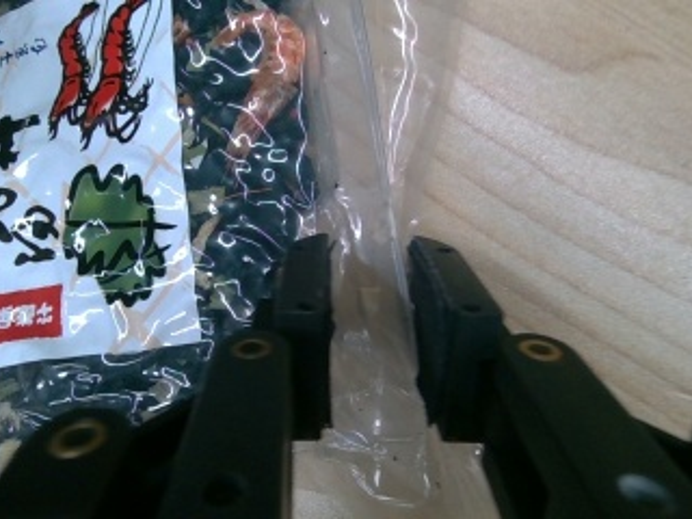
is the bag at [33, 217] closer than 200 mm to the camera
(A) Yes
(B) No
A
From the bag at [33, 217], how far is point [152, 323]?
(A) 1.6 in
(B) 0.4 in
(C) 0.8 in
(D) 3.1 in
A
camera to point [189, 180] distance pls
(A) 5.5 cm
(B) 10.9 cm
B
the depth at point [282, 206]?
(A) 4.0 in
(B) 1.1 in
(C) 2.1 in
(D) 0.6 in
A
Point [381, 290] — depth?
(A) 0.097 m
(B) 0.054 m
A
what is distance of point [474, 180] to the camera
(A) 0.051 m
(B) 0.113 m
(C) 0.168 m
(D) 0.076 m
B
